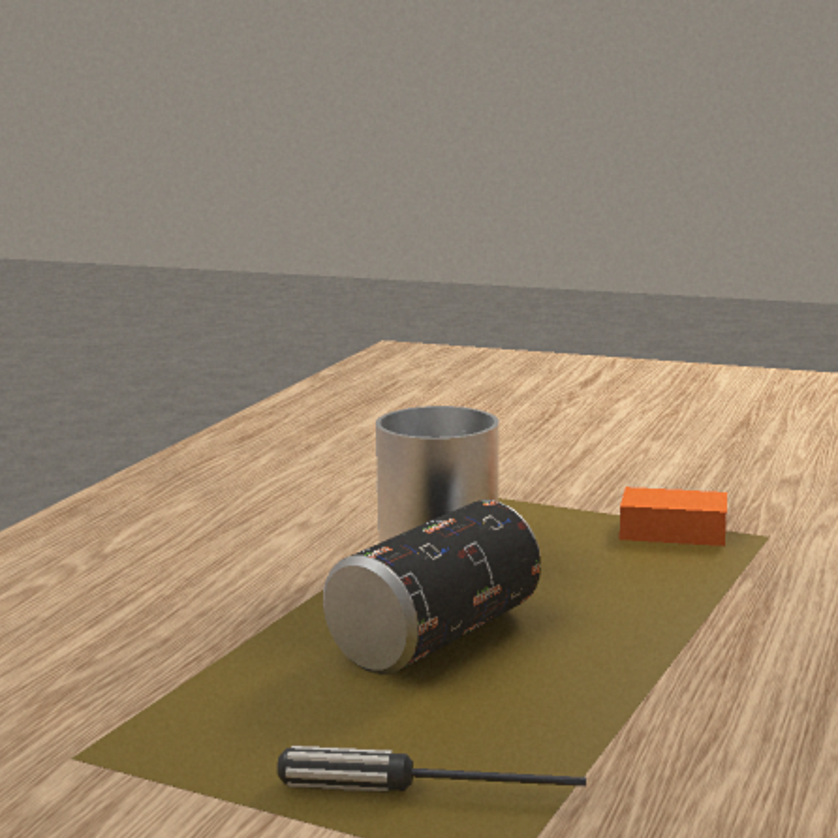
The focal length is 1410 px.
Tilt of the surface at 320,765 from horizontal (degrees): 53
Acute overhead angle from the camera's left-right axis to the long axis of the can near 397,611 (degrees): 51
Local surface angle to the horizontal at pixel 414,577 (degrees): 44
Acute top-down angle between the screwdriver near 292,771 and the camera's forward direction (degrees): 82
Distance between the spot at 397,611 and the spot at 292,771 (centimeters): 12.1
